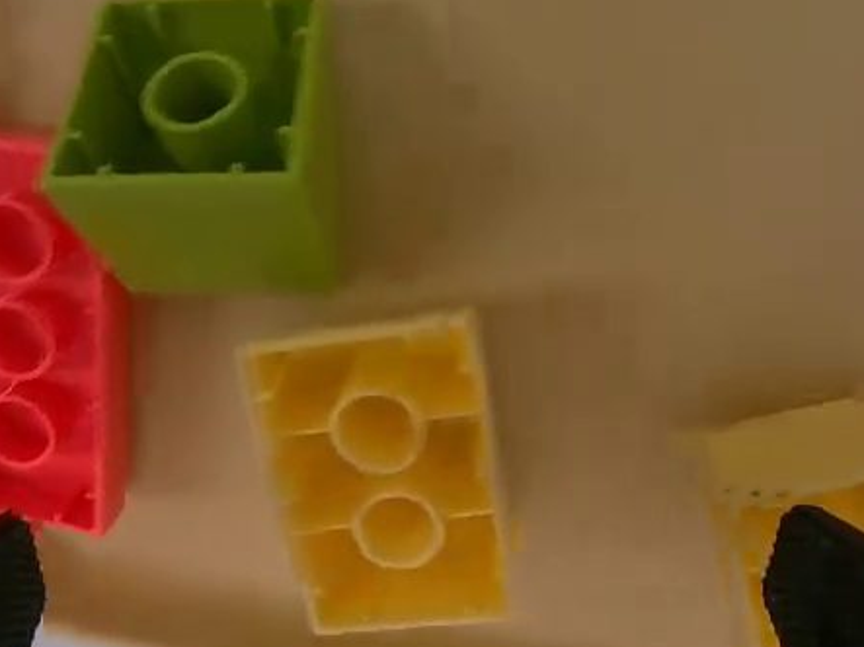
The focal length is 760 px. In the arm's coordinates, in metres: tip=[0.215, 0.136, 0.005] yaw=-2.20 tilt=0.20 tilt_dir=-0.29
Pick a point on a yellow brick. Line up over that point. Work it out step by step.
Yellow brick: at (377, 478)
Spot straight below the gripper: (414, 484)
Offset right in the picture ≈ -0.006 m
Offset up in the picture ≈ 0.000 m
Picture right, in the arm's axes = (cos(yaw), sin(yaw)) = (cos(-2.20), sin(-2.20)) = (-0.589, -0.808)
Picture up, in the arm's axes = (-sin(yaw), cos(yaw)) = (0.808, -0.589)
Move = offset right * picture right + offset up * picture up = -0.006 * (-0.589, -0.808) + 0.000 * (0.808, -0.589) = (0.004, 0.005) m
Target = tip + move = (0.215, 0.136) + (0.004, 0.005) = (0.219, 0.141) m
Distance to move = sqrt(0.004^2 + 0.005^2) = 0.006 m
Lined up before the move (within 0.02 m)? 0.006 < 0.02, so yes
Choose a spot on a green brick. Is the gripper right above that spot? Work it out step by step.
Green brick: at (201, 143)
Spot straight below the gripper: (414, 484)
Offset right in the picture ≈ -0.027 m
Offset up in the picture ≈ 0.049 m
Picture right, in the arm's axes = (cos(yaw), sin(yaw)) = (cos(-2.20), sin(-2.20)) = (-0.589, -0.808)
Picture up, in the arm's axes = (-sin(yaw), cos(yaw)) = (0.808, -0.589)
Move = offset right * picture right + offset up * picture up = -0.027 * (-0.589, -0.808) + 0.049 * (0.808, -0.589) = (0.055, -0.007) m
Target = tip + move = (0.215, 0.136) + (0.055, -0.007) = (0.270, 0.129) m
Distance to move = sqrt(0.055^2 + (-0.007)^2) = 0.055 m
Lined up (within 0.02 m)? 0.055 >= 0.02, so no
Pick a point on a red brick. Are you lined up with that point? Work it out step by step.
Red brick: at (10, 338)
Spot straight below the gripper: (414, 484)
Offset right in the picture ≈ -0.068 m
Offset up in the picture ≈ 0.016 m
Picture right, in the arm's axes = (cos(yaw), sin(yaw)) = (cos(-2.20), sin(-2.20)) = (-0.589, -0.808)
Picture up, in the arm's axes = (-sin(yaw), cos(yaw)) = (0.808, -0.589)
Move = offset right * picture right + offset up * picture up = -0.068 * (-0.589, -0.808) + 0.016 * (0.808, -0.589) = (0.053, 0.046) m
Target = tip + move = (0.215, 0.136) + (0.053, 0.046) = (0.268, 0.182) m
Distance to move = sqrt(0.053^2 + 0.046^2) = 0.070 m
Lined up (within 0.02 m)? 0.070 >= 0.02, so no
